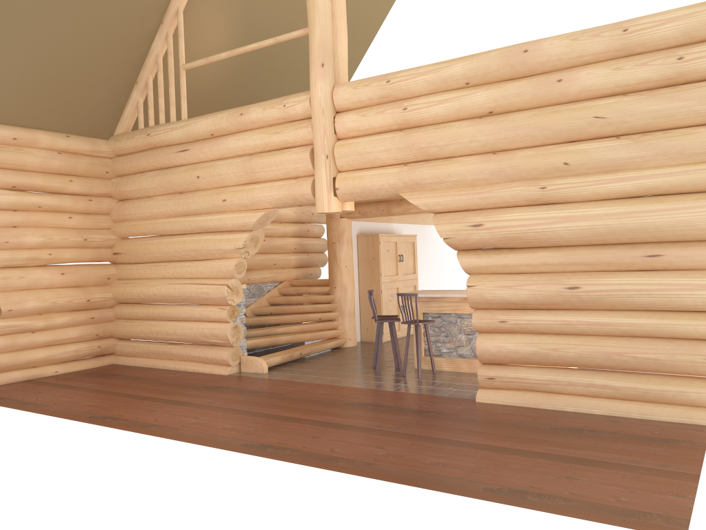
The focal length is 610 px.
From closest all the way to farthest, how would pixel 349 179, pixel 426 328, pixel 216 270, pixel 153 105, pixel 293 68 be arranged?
pixel 349 179
pixel 426 328
pixel 216 270
pixel 153 105
pixel 293 68

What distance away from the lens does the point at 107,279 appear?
11984 millimetres

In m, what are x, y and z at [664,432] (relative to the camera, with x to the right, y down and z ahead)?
(3.20, 1.71, 6.27)

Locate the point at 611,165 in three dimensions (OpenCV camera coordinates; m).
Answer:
(2.96, -1.14, 6.99)

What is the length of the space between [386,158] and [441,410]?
3535 millimetres

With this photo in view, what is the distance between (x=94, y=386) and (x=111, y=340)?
229cm

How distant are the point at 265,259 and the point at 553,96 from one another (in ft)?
24.0

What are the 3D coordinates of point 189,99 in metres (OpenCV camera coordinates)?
(-3.43, -3.46, 12.79)

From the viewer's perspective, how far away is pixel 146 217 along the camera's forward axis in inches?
452

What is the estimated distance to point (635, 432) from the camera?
631 cm

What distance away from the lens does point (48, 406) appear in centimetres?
850

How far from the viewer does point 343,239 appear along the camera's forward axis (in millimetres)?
13096

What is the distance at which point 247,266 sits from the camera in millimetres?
12566

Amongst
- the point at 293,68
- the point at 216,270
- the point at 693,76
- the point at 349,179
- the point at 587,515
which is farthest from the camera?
the point at 293,68

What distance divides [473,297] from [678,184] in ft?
8.76

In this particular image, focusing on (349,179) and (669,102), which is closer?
(669,102)

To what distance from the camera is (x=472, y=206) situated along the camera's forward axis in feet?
26.2

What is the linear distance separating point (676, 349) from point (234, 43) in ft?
33.2

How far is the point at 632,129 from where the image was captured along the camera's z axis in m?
6.92

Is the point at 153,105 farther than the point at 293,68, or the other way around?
the point at 293,68

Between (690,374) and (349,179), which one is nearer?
(690,374)

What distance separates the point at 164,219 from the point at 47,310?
2.60 meters

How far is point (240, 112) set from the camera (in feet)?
33.1
